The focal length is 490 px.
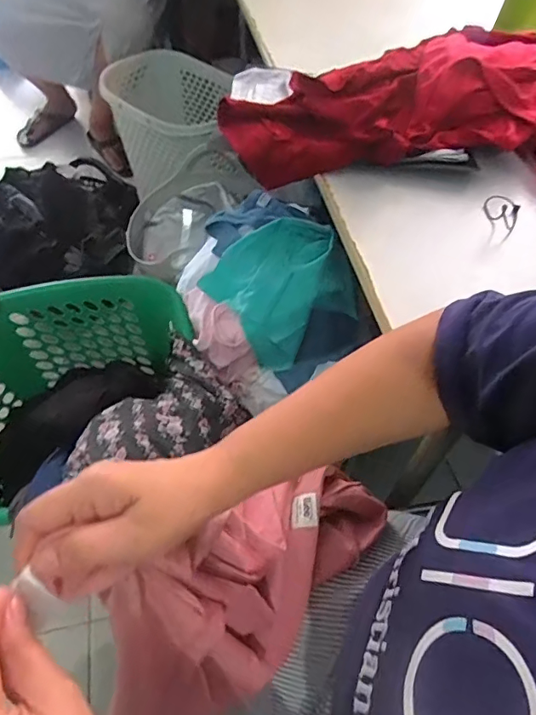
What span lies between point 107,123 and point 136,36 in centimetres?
32.9

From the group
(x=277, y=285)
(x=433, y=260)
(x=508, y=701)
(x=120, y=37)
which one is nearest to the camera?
(x=508, y=701)

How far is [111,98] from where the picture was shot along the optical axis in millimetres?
1246

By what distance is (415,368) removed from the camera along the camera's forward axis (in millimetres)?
361

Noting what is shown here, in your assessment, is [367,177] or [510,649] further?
[367,177]

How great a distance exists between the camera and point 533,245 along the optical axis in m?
0.532

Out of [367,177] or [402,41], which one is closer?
[367,177]

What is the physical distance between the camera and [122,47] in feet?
4.271

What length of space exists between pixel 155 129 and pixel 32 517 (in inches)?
44.44

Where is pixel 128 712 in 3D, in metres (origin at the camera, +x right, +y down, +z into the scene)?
(-0.096, 0.244, 0.350)

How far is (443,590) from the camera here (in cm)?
26.9

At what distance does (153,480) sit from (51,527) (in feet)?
0.200

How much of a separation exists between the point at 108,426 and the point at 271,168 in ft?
1.345

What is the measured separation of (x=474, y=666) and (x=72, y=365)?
0.879 meters

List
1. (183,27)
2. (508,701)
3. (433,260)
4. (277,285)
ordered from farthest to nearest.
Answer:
(183,27)
(277,285)
(433,260)
(508,701)

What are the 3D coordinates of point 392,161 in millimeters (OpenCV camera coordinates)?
(157, -247, 597)

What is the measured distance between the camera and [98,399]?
768 millimetres

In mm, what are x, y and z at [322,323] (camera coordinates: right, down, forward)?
(85, -56, 759)

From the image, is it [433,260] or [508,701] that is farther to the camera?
[433,260]

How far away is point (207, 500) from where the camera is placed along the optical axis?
0.304 metres

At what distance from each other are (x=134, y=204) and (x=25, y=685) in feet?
3.701

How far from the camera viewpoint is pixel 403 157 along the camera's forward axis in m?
0.590

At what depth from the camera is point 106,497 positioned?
290 millimetres
